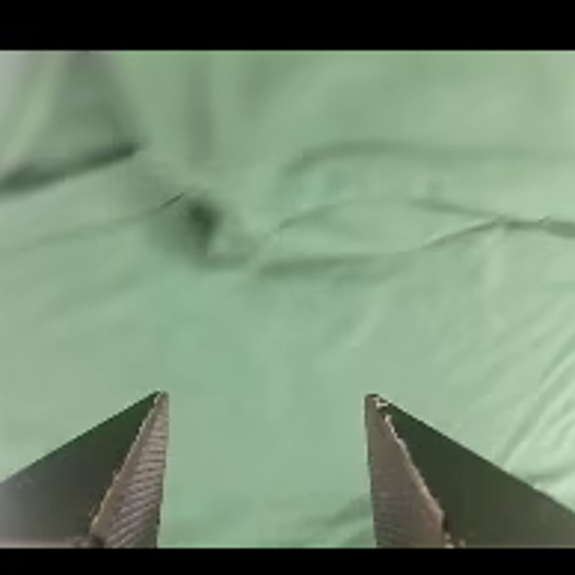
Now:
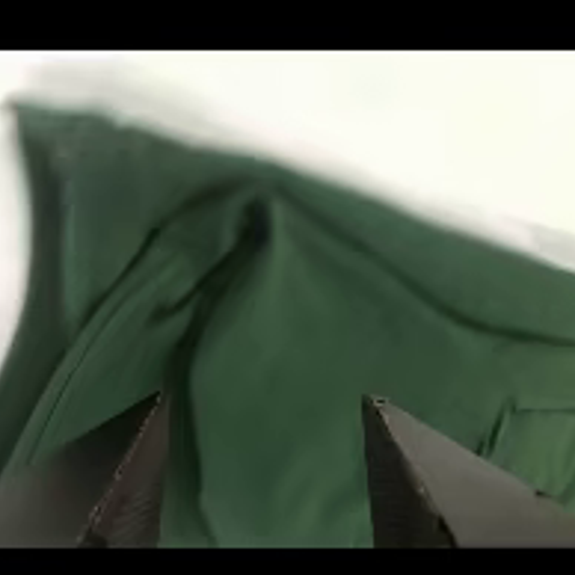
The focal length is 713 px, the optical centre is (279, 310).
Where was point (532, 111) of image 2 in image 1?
out of view
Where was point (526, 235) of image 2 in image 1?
out of view
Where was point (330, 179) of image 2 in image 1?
out of view
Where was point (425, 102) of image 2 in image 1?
out of view
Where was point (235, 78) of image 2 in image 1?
out of view
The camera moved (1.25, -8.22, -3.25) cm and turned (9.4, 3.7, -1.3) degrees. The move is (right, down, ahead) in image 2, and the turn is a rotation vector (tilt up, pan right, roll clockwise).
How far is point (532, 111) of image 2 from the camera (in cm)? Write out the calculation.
Match in image 1: out of view, so can't triangulate
Depth ~ 33.0 cm
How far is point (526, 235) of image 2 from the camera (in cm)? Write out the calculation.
Match in image 1: out of view, so can't triangulate
Depth ~ 35.7 cm
